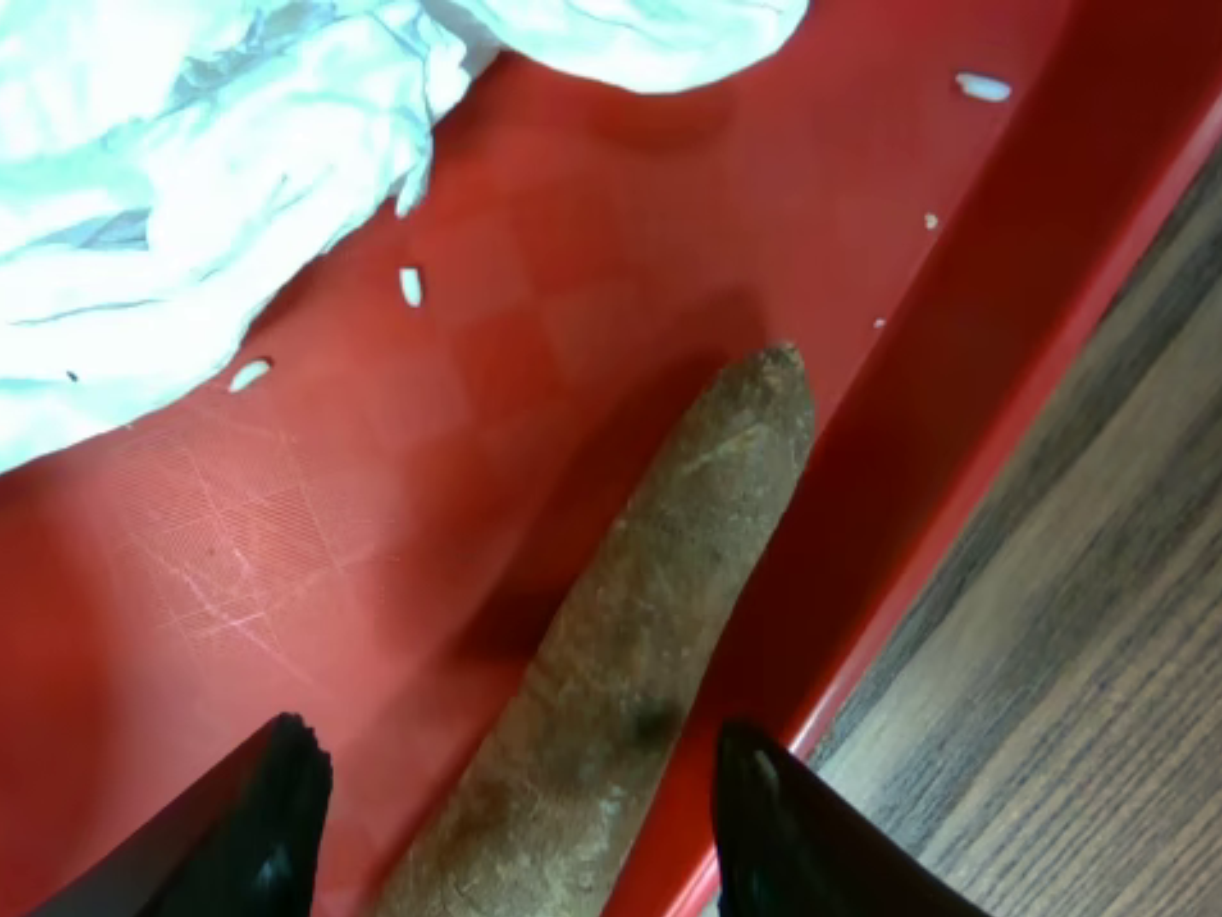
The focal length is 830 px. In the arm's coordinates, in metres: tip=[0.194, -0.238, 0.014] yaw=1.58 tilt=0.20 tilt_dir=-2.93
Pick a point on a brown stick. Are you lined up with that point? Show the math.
Brown stick: pixel (521, 849)
Going straight down, the gripper lands at: (512, 734)
Offset right in the image ≈ 0.001 m
Offset up in the image ≈ -0.012 m
Image right, in the arm's axes = (cos(yaw), sin(yaw)) = (cos(1.58), sin(1.58)) = (-0.009, 1.000)
Image up, in the arm's axes = (-sin(yaw), cos(yaw)) = (-1.000, -0.009)
Move = offset right · image right + offset up · image up = 0.001 · (-0.009, 1.000) + (-0.012) · (-1.000, -0.009) = (0.012, 0.001) m
Target = tip + move = (0.194, -0.238) + (0.012, 0.001) = (0.206, -0.237) m
Distance to move = √(0.012² + 0.001²) = 0.012 m
Lined up (within 0.02 m)? 0.012 < 0.02, so yes
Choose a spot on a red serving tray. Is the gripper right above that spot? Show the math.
Red serving tray: pixel (303, 549)
Going straight down, the gripper lands at: (512, 734)
Offset right in the image ≈ -0.030 m
Offset up in the image ≈ 0.016 m
Image right, in the arm's axes = (cos(yaw), sin(yaw)) = (cos(1.58), sin(1.58)) = (-0.009, 1.000)
Image up, in the arm's axes = (-sin(yaw), cos(yaw)) = (-1.000, -0.009)
Move = offset right · image right + offset up · image up = -0.030 · (-0.009, 1.000) + 0.016 · (-1.000, -0.009) = (-0.016, -0.030) m
Target = tip + move = (0.194, -0.238) + (-0.016, -0.030) = (0.178, -0.268) m
Distance to move = √((-0.016)² + (-0.030)²) = 0.034 m
Lined up (within 0.02 m)? 0.034 ≥ 0.02, so no
